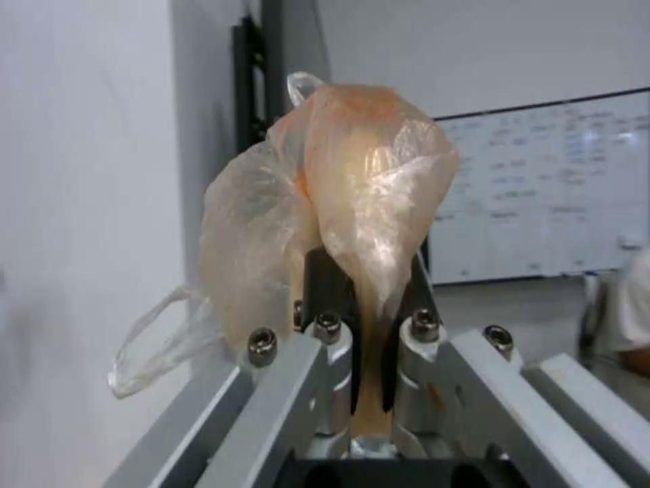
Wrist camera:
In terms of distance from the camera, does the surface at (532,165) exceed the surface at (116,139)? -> Yes
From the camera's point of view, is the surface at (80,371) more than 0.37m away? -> Yes
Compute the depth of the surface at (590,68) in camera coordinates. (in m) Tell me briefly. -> Its depth is about 2.4m.
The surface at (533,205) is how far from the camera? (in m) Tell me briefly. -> The camera is 2.5m from the surface at (533,205).
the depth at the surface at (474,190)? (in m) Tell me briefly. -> 2.5m, roughly.
